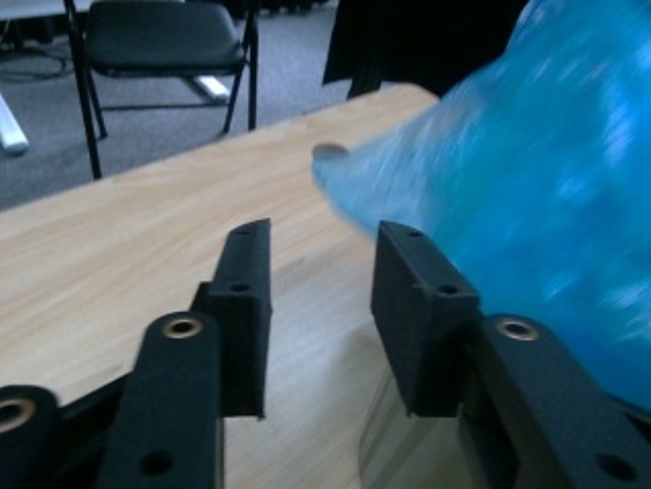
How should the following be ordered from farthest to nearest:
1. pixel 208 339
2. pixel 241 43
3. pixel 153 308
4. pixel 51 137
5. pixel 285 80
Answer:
pixel 285 80, pixel 51 137, pixel 241 43, pixel 153 308, pixel 208 339

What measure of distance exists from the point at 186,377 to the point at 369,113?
592mm

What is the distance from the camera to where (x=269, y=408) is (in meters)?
0.299

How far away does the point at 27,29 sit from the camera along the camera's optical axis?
1623 millimetres

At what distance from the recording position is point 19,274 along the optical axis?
32.5 cm

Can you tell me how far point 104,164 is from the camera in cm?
131.9

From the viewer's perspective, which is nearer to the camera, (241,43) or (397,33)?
(241,43)

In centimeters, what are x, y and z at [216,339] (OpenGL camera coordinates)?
(-1.7, -1.5, -6.9)

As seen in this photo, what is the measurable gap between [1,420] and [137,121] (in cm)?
164.8

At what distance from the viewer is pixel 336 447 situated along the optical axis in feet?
0.956

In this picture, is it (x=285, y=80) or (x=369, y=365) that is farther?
(x=285, y=80)

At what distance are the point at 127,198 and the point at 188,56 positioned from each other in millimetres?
726

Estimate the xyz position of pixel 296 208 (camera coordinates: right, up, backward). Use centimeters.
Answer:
(-3.1, 3.6, -44.5)

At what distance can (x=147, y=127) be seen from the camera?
149.2 cm

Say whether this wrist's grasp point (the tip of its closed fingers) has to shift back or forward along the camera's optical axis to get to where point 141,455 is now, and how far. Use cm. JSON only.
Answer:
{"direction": "back", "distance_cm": 6.6}

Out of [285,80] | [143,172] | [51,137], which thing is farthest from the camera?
[285,80]

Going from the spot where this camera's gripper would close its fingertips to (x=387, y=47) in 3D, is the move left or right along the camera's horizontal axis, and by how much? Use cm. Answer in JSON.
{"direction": "right", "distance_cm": 20.6}

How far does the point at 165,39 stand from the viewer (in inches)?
40.42

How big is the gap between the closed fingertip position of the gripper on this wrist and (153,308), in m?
0.259

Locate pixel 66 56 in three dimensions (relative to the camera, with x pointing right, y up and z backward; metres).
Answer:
(-1.063, 0.773, -1.697)

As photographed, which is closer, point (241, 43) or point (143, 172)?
point (143, 172)

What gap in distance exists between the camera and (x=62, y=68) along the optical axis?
165.5 centimetres

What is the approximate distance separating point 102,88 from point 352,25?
953mm

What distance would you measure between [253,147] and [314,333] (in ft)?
0.820

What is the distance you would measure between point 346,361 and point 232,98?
1.251 meters

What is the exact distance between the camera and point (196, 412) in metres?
0.054

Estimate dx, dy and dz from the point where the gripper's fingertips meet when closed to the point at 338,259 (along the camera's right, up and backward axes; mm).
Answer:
(12, -7, -295)
